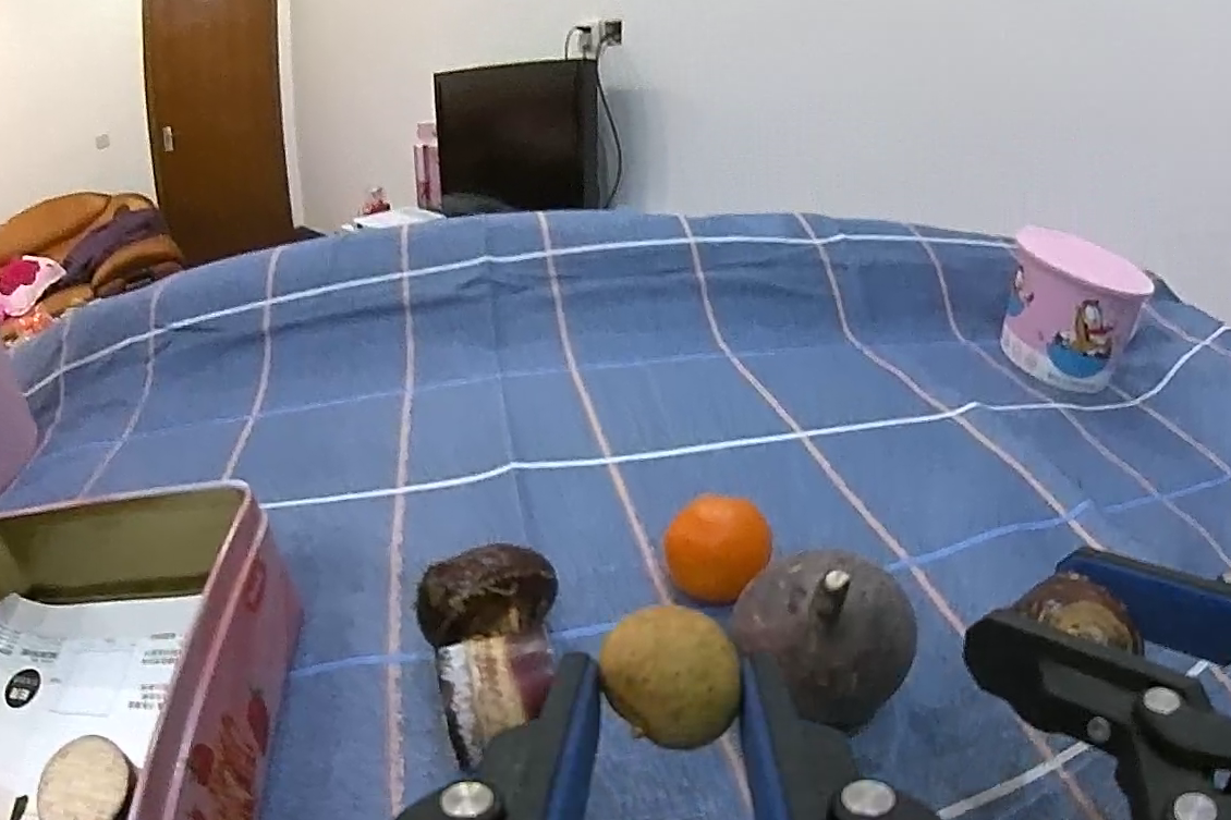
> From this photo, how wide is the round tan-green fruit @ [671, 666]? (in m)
0.024 metres
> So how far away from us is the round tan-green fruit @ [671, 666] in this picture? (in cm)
10.9 centimetres
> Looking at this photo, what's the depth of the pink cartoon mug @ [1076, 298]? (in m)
0.338 metres
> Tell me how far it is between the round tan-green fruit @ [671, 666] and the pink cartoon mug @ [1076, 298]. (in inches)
14.6 inches
